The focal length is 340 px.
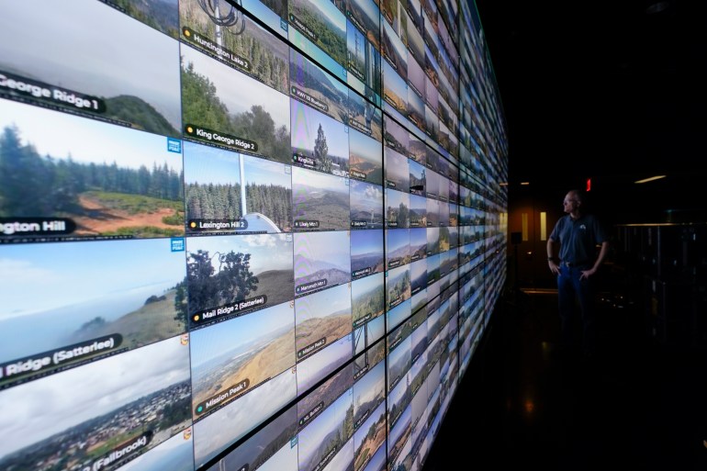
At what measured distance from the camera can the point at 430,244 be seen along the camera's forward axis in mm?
2029

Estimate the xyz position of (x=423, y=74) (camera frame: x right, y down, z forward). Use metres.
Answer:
(0.39, -0.89, 1.89)

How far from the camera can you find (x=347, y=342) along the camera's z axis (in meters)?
1.15

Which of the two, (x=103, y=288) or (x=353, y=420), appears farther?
(x=353, y=420)

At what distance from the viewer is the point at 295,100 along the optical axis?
2.86 feet

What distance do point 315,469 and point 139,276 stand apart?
77 cm

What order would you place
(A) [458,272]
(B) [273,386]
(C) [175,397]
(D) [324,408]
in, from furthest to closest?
1. (A) [458,272]
2. (D) [324,408]
3. (B) [273,386]
4. (C) [175,397]

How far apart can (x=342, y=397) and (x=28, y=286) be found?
92 centimetres

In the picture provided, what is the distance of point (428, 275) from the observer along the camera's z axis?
2.00 metres

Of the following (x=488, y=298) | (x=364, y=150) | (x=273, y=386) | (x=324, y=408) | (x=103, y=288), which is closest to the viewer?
(x=103, y=288)

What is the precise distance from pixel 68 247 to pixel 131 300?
0.11 meters

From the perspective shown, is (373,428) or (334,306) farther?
(373,428)

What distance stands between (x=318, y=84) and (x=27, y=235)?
2.50 feet

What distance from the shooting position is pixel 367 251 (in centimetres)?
127

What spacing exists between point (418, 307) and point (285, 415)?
1.13 m

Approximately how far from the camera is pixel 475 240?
11.5ft

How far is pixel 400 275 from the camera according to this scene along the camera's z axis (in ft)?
5.26

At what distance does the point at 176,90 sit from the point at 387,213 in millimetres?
980

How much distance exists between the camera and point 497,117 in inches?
214

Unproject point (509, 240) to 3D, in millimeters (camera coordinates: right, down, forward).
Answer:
(3813, 112, 8336)

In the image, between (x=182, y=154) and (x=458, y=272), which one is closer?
(x=182, y=154)

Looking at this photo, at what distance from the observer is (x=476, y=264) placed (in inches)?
141

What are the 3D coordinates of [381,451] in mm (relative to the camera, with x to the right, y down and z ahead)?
(115, 883, 1393)
